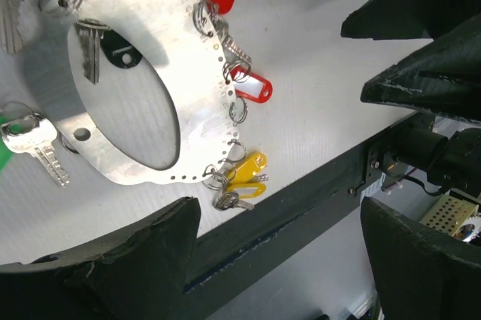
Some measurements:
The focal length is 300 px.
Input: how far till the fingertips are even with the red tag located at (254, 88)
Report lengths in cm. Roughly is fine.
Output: 14
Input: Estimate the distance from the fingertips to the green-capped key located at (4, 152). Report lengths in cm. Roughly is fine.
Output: 16
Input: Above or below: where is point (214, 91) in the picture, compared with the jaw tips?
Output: Above
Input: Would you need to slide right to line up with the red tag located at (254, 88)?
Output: No
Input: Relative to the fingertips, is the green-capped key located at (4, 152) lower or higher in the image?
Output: Higher
